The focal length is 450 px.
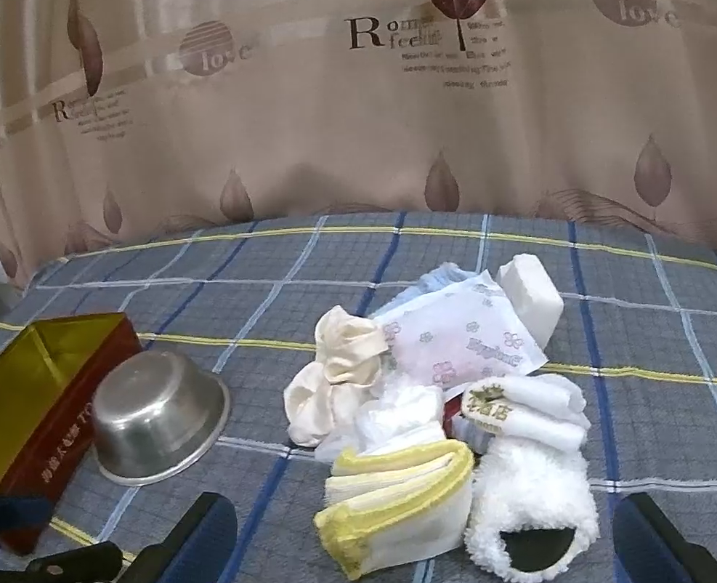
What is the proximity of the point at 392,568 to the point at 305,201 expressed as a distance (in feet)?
1.591

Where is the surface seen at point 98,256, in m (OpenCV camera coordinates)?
(-0.457, -0.078, 0.691)

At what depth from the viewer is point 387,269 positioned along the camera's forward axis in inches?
18.71

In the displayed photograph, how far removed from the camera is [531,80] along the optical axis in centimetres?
44.0

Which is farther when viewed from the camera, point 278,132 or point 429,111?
point 278,132

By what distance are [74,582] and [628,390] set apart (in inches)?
13.86

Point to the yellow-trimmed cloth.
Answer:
[397,505]

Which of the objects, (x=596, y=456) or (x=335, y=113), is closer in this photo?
(x=596, y=456)

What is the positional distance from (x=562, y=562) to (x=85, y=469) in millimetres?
334

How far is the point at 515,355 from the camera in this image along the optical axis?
260 mm

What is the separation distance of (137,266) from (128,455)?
1.315ft

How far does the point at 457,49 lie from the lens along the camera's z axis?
406 millimetres

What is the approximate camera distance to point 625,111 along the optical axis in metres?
0.423

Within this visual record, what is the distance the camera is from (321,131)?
1.782 feet

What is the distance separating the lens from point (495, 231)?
505 mm

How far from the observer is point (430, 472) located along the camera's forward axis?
17.5cm

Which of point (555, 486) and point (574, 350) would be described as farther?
point (574, 350)

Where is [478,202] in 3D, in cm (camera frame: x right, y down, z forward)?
(14.4, -11.3, 53.3)
